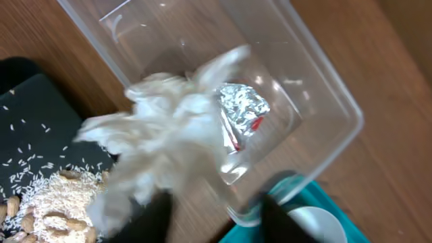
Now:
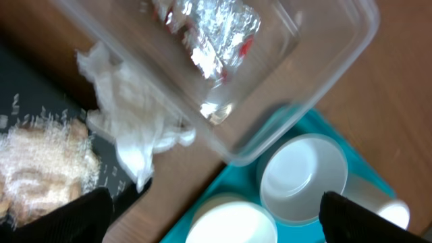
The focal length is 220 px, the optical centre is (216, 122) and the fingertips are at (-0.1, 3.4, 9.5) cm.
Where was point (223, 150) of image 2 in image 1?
[233, 208]
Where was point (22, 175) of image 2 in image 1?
[51, 218]
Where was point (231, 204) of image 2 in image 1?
out of view
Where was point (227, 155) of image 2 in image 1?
[235, 214]
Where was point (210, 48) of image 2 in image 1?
[228, 123]
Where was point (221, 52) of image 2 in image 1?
[237, 126]
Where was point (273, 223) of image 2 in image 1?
out of view
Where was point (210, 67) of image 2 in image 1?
[227, 137]
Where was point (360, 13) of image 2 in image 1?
[350, 109]
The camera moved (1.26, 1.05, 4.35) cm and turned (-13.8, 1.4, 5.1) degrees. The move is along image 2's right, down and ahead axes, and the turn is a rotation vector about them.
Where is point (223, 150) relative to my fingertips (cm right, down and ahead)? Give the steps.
In image 1: (233, 208)
Lens distortion: small
Without the rotation = (233, 208) rotated by (13.8, -1.4, -5.1) degrees = (232, 150)
Parallax in x = 232 - 223 = 9 px, too small to triangulate
Depth by eye: about 19.3 cm
Right of the camera = (x - centre x) * depth / focal length = (223 - 216) * 19.3 / 220 = 0.6 cm
Down from the camera = (y - centre y) * depth / focal length = (150 - 122) * 19.3 / 220 = 2.5 cm
From the fingertips = (right, down, depth) - fingertips = (0.6, 2.5, 19.3) - (-0.1, 3.4, 9.5) = (0.7, -0.9, 9.8) cm
Would closing now pinch that exact spot? no
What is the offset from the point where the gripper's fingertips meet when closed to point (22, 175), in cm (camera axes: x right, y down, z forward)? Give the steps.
In image 1: (51, 218)
Lens distortion: small
Without the rotation = (51, 218) rotated by (13.8, -1.4, -5.1) degrees = (62, 174)
Parallax in x = 62 - 22 = 40 px
Pixels from centre = 62 - 216 = -154 px
Depth = (focal length * move right - pixels from centre * move ahead) / parallax = (220 * 1.26 - (-154) * 4.35) / 40 = (277.2 - (-669.9)) / 40 = 947.1 / 40 = 23.7 cm
Right of the camera: about -21.2 cm
Down from the camera: about 5.8 cm
From the fingertips = (right, down, depth) - fingertips = (-21.2, 5.8, 23.7) - (-0.1, 3.4, 9.5) = (-21.1, 2.4, 14.2) cm
Would closing now pinch that exact spot? no
